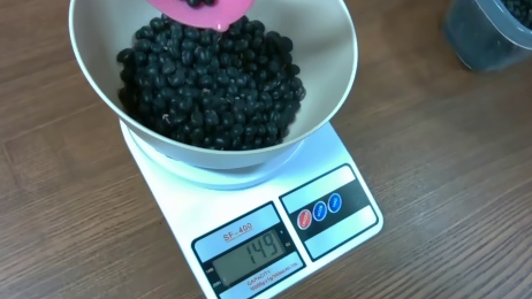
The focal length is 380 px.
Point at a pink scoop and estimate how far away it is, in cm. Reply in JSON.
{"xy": [215, 17], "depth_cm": 19.7}
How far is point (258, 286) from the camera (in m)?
0.264
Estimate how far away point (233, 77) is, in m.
0.275
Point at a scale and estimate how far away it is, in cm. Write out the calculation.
Location: (266, 220)
Edges: (170, 225), (337, 136)
Apparent size = sqrt((337 - 170)^2 + (225 - 136)^2) = 189 px
Real size: about 14.9 cm
Distance = focal length * real size / apparent size = 380 * 14.9 / 189 = 30.0 cm
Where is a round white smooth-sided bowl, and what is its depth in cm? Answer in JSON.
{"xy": [310, 18], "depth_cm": 27.1}
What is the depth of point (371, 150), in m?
0.337
